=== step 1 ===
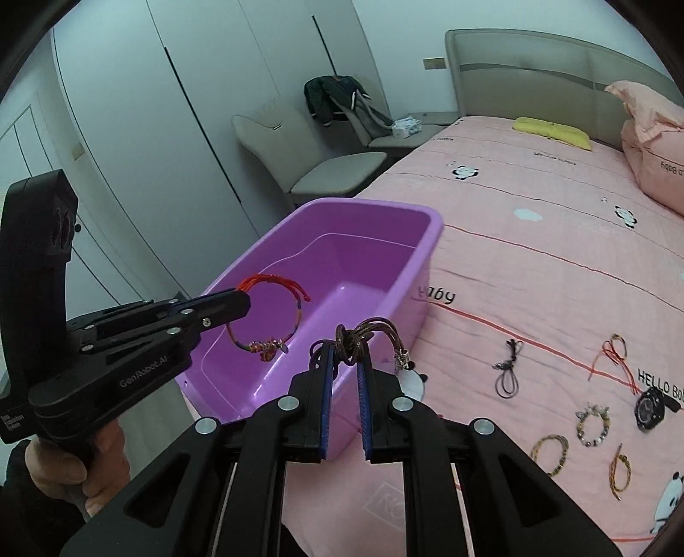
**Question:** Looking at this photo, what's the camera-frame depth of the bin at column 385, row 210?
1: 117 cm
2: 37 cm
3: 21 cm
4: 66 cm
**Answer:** 2

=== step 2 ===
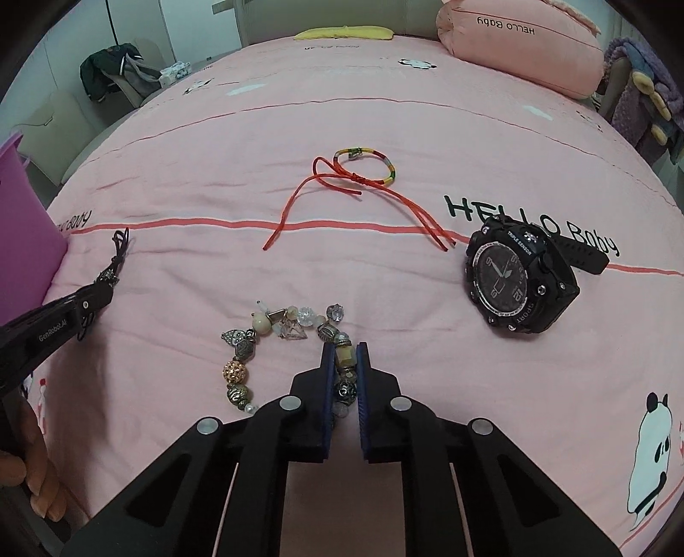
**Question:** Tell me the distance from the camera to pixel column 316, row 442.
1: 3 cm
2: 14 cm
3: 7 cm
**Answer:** 3

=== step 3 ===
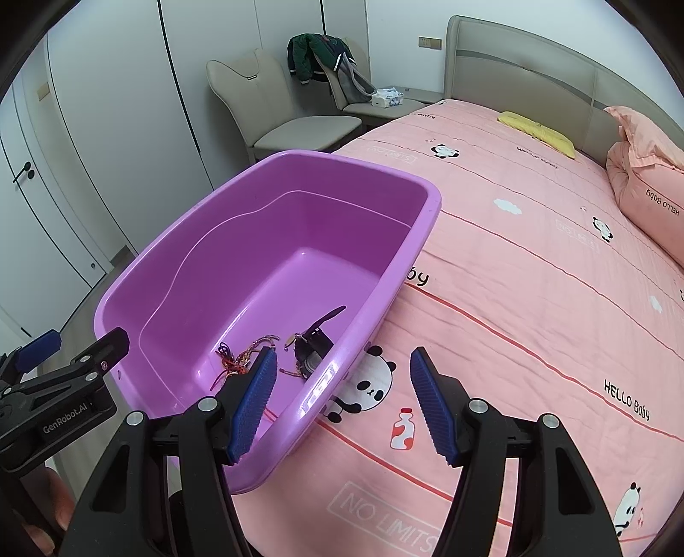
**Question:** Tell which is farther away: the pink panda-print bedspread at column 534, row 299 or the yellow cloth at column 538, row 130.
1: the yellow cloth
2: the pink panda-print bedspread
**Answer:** 1

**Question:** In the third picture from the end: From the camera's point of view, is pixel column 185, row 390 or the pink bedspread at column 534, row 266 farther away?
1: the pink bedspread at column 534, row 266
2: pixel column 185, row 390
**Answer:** 1

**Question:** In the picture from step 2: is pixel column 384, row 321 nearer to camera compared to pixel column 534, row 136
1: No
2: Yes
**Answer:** 2

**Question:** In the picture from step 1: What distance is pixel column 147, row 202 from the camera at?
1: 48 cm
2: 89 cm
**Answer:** 2

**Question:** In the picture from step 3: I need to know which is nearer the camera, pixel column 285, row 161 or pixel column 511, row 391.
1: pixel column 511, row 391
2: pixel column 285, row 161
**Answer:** 1

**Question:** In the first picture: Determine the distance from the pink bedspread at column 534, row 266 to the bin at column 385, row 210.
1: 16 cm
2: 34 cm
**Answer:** 2

